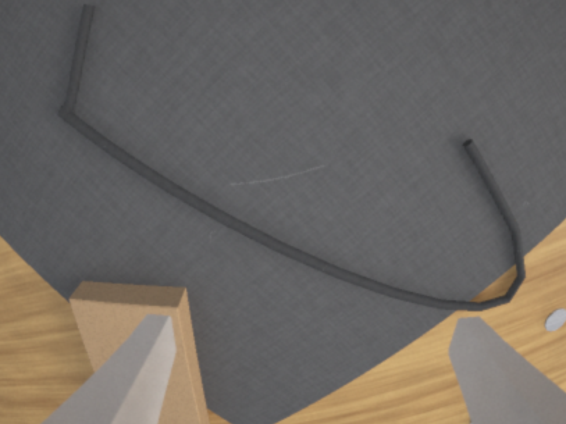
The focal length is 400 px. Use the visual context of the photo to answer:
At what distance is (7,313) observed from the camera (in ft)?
0.803

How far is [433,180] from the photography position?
0.655ft

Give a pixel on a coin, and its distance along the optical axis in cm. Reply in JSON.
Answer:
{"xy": [555, 319], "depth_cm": 23.8}

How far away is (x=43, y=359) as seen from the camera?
10.28 inches

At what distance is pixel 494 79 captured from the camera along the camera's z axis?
17.8 cm

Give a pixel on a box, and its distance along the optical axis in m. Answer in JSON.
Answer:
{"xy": [114, 323], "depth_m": 0.213}

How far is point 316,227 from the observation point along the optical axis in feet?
0.692

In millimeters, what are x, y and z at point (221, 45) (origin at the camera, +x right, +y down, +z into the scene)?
(-29, -78, 175)

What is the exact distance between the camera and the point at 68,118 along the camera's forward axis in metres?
0.182

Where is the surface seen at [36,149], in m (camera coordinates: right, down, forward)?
(-0.139, -0.034, 0.195)

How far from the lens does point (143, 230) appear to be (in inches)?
8.39

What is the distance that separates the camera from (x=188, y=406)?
24.0 cm
